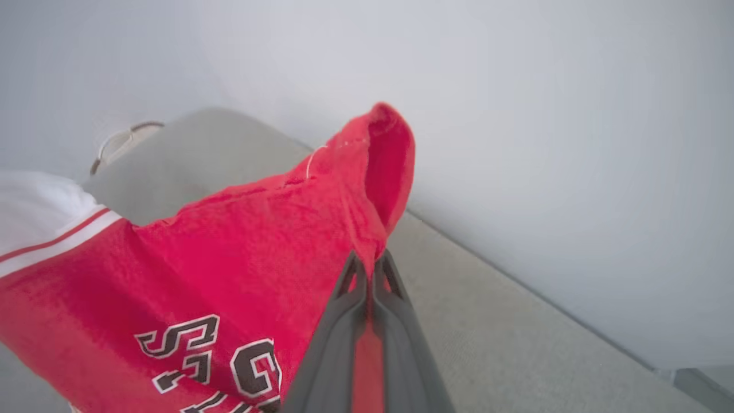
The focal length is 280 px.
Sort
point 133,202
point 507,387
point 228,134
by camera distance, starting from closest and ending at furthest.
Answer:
point 507,387, point 133,202, point 228,134

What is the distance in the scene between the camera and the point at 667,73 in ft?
0.733

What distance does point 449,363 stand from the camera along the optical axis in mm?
280

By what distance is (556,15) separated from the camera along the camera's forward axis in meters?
0.241

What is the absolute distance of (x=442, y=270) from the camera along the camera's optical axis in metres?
0.340

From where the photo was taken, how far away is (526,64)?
28.3cm

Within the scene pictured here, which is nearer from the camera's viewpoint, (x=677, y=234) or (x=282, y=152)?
(x=677, y=234)

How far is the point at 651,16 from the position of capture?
0.205 metres

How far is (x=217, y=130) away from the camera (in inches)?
18.28

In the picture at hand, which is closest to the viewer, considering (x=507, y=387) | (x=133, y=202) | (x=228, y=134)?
(x=507, y=387)

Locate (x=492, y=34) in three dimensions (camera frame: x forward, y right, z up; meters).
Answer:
(0.281, 0.126, 0.171)

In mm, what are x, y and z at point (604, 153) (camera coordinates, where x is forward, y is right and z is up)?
(299, 254, 55)

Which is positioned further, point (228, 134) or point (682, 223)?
point (228, 134)

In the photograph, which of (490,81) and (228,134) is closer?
(490,81)

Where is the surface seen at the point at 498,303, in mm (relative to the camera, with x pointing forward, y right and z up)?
(323, 149, -111)

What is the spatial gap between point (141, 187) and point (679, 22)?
0.596 m

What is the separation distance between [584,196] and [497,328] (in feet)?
0.619

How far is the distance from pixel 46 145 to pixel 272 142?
0.716 metres

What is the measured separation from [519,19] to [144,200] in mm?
489

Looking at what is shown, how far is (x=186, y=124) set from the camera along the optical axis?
477 millimetres

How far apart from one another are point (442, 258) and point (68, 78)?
0.941m

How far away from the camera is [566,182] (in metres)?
0.340
